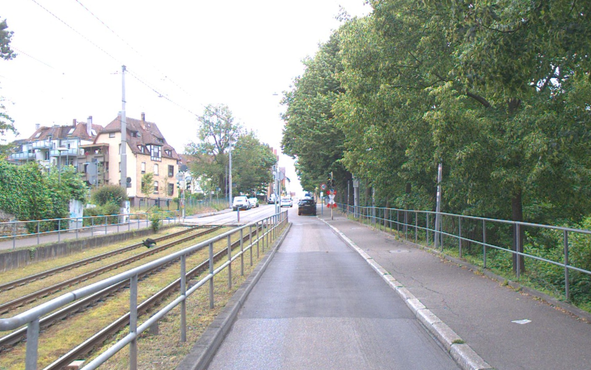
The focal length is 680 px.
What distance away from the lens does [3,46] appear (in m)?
33.2

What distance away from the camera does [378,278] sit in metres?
13.0

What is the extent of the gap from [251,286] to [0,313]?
22.4 feet

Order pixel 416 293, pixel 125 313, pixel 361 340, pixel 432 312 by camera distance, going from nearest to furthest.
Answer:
pixel 361 340, pixel 432 312, pixel 416 293, pixel 125 313

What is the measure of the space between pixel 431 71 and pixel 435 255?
4887mm

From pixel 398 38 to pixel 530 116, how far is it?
12.2ft

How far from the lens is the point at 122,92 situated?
49636mm

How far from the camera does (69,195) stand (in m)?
34.8

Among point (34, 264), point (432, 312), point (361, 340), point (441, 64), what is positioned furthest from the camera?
point (34, 264)

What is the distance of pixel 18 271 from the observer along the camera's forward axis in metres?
22.2

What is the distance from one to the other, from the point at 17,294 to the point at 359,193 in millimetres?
34740

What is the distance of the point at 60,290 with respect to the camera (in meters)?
18.2

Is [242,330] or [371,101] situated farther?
[371,101]

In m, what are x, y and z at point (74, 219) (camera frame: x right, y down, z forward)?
(-11.32, 1.67, 35.46)

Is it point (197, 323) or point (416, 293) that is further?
point (416, 293)

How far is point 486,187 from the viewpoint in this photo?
46.7ft

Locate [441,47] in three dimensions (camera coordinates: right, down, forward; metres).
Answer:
(2.85, -2.56, 13.18)

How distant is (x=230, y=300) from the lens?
968 cm

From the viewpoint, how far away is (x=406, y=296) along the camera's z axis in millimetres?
10066

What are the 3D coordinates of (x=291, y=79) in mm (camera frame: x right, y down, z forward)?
(-386, -9529, 64605)

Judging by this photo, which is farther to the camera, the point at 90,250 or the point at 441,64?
the point at 90,250

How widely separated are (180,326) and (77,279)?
42.2 ft

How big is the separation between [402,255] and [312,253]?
11.3 ft
